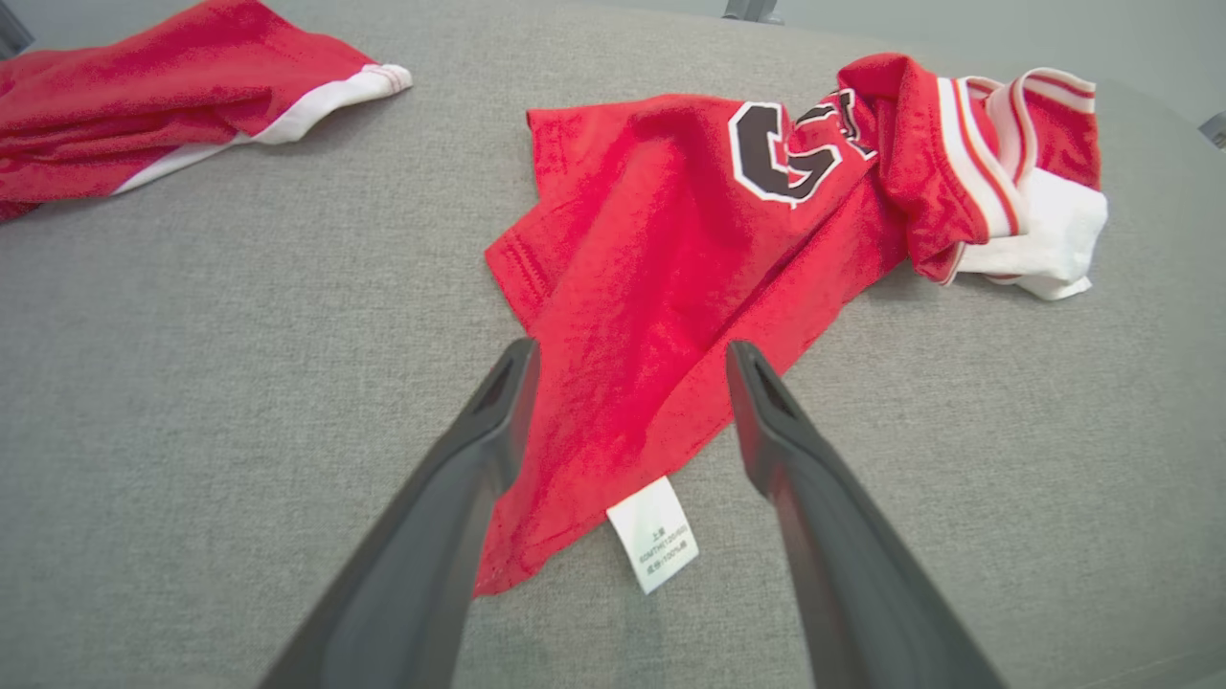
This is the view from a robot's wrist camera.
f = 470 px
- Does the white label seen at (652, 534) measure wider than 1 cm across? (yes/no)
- Yes
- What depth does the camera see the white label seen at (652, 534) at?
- About 0.169 m.
